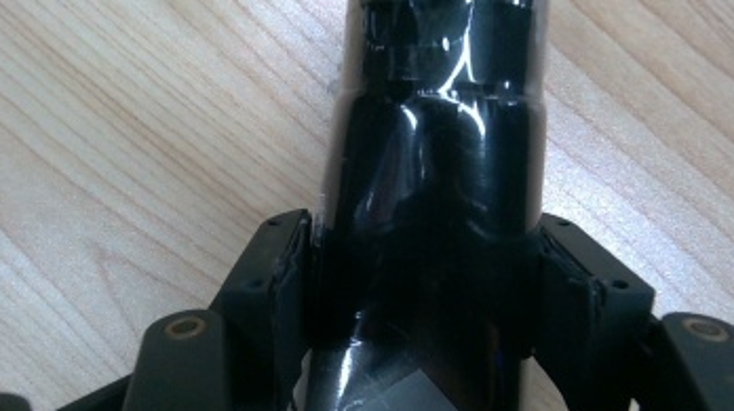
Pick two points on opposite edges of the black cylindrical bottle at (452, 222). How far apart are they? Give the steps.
True size ≈ 3.6 cm
Edge pixels: (324, 208), (534, 232)
Apparent size = √((534 - 324)² + (232 - 208)²) = 211 px
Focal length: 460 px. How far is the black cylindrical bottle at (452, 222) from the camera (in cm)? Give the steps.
Distance = focal length × true size / apparent size = 460 × 3.6 / 211 = 7.8 cm
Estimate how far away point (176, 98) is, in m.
0.111
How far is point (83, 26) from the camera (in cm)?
11.1
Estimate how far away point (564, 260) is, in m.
0.077
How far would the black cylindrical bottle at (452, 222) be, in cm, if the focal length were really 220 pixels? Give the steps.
Distance = focal length × true size / apparent size = 220 × 3.6 / 211 = 3.8 cm
